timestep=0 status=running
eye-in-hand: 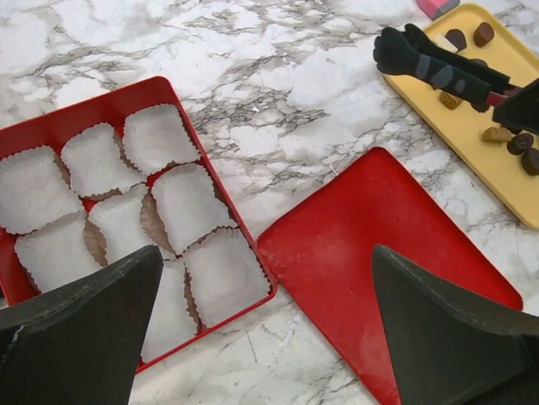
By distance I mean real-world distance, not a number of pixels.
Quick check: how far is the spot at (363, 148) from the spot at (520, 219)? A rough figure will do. 210 millimetres
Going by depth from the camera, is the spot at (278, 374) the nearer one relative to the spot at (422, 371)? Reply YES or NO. NO
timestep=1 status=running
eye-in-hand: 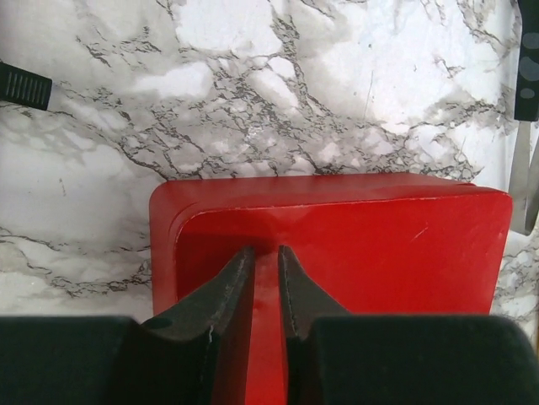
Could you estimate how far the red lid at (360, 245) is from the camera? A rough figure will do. 173 millimetres
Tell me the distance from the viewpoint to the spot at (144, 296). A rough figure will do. 204 millimetres
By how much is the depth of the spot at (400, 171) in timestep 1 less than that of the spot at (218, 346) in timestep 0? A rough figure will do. 84 millimetres
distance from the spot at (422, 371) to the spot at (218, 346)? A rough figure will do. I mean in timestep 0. 290 millimetres
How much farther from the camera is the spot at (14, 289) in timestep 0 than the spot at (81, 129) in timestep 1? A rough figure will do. 131 millimetres
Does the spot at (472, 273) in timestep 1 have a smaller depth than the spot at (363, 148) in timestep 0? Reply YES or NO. YES
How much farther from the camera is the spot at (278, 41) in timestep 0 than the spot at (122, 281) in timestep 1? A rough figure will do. 286 millimetres
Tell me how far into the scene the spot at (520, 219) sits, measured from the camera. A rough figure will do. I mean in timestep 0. 430 millimetres
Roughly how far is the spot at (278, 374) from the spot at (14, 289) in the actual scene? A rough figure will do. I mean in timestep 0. 243 millimetres
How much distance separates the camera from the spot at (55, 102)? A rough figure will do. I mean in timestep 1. 167 millimetres
